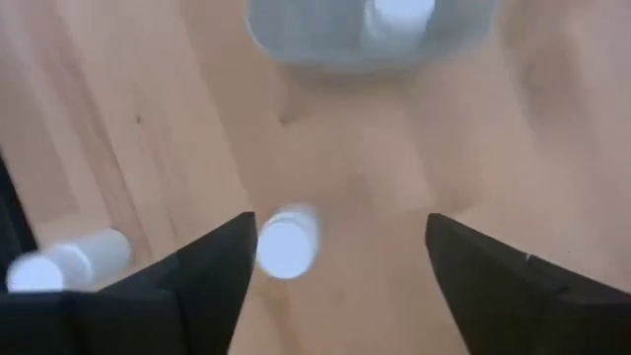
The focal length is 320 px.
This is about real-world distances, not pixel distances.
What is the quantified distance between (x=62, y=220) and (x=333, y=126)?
24.7cm

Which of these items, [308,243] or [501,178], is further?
[501,178]

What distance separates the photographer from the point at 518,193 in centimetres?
25.3

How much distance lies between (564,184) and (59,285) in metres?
0.366

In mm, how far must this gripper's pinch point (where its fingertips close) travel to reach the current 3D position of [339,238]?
157

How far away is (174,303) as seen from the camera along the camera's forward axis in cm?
5.4

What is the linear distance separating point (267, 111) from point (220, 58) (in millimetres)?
58

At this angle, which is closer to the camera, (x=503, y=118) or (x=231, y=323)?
(x=231, y=323)

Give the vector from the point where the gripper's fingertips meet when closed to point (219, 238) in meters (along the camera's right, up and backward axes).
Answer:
(-0.035, 0.003, 0.028)

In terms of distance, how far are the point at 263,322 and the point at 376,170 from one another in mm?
159

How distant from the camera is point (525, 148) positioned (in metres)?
0.250

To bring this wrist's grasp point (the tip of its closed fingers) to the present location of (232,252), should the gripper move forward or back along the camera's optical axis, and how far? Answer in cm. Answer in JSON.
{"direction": "back", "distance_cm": 2.9}

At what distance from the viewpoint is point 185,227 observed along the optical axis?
0.879 feet

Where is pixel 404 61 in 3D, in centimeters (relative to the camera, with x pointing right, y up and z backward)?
(7.2, 9.1, -25.1)

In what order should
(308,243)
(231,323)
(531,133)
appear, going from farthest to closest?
1. (531,133)
2. (308,243)
3. (231,323)

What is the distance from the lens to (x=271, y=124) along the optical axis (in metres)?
0.259

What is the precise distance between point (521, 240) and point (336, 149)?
16.6 cm

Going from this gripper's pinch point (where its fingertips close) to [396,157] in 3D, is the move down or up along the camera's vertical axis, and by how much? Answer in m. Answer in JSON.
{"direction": "up", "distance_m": 0.034}

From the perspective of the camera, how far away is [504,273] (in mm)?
70

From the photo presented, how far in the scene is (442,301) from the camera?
0.261 metres

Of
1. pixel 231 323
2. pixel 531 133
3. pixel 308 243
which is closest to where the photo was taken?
pixel 231 323

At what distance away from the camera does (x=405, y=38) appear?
187 millimetres

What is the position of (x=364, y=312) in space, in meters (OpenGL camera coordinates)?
(0.042, -0.113, -0.265)

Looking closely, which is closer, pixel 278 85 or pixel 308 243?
pixel 308 243

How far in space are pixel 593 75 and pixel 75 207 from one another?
0.434 meters

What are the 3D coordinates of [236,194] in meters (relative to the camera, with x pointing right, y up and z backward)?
(-0.064, -0.015, -0.264)

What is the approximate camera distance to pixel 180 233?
0.269 m
